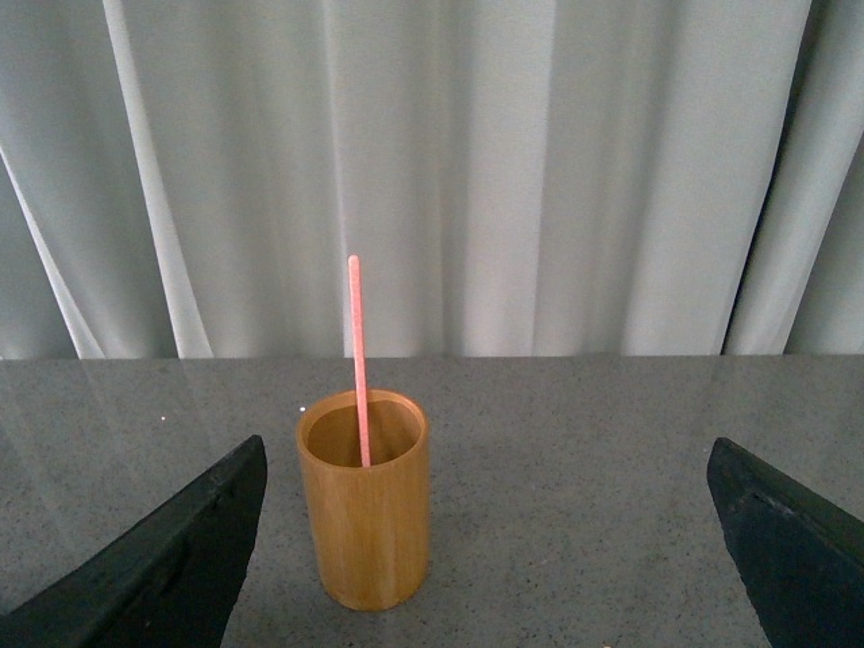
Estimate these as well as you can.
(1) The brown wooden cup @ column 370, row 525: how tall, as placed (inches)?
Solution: It stands 5.2 inches high.
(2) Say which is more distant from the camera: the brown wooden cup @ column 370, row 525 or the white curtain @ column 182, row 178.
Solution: I'd go with the white curtain.
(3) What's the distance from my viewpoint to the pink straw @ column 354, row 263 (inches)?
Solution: Approximately 14.2 inches.
